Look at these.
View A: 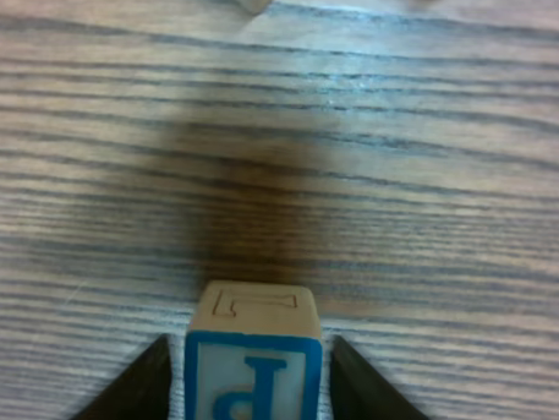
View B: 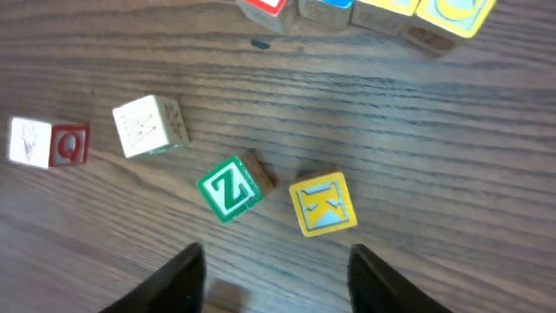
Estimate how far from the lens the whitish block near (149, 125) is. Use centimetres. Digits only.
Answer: 16.4
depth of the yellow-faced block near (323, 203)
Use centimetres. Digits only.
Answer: 14.8
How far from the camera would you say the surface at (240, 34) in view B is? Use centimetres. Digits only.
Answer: 18.2
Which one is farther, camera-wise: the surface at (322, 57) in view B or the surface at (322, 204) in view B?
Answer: surface at (322, 57) in view B
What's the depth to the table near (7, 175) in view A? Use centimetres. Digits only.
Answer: 10.7
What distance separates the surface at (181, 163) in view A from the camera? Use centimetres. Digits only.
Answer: 10.7
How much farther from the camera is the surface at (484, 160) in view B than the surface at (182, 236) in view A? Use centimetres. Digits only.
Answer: 5.0
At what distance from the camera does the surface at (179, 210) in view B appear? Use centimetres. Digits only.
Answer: 19.7
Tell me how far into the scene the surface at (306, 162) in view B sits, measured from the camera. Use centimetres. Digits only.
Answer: 17.9
